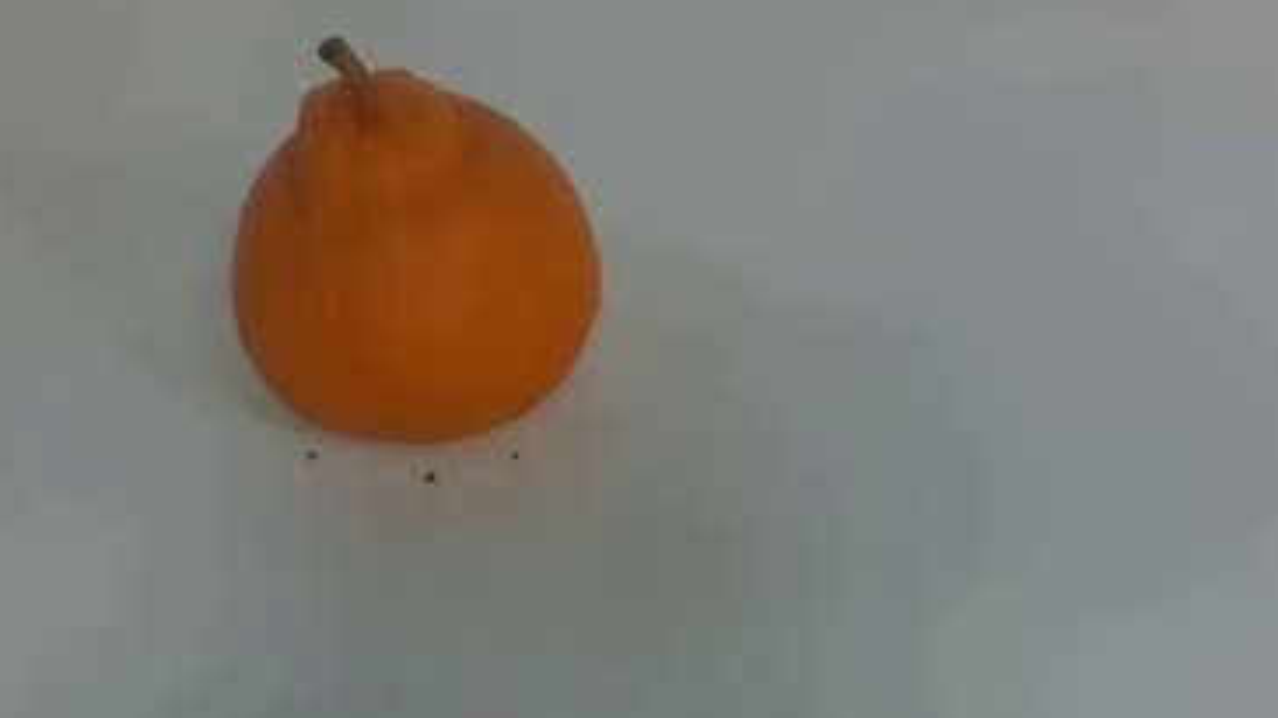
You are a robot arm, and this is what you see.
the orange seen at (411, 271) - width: 3.2 inches.
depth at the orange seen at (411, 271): 17.5 inches.
